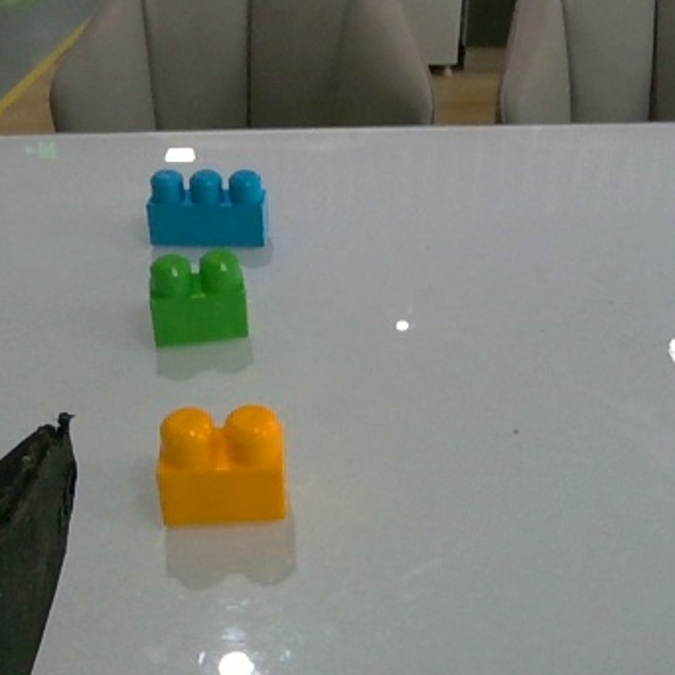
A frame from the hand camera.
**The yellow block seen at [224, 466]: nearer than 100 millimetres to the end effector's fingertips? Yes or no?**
No

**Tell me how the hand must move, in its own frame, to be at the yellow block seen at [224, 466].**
46 millimetres to the left; 214 millimetres down; 200 millimetres forward

